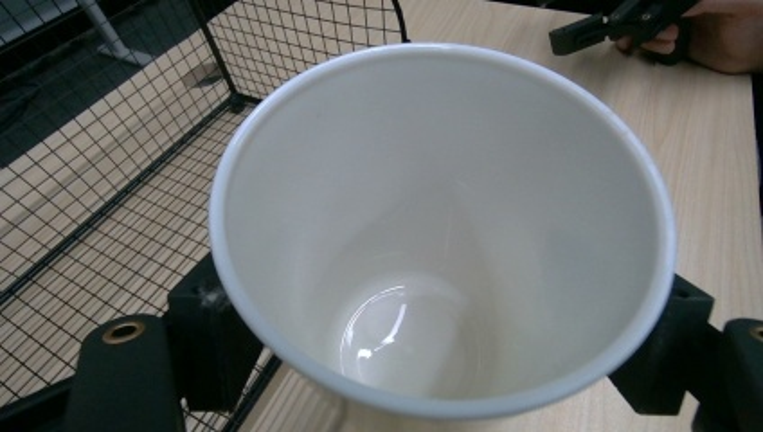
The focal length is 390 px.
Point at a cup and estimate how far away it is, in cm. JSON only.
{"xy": [443, 231], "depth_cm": 11.0}
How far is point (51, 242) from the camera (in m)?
0.308
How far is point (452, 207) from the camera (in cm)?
10.0
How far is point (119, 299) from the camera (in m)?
0.266
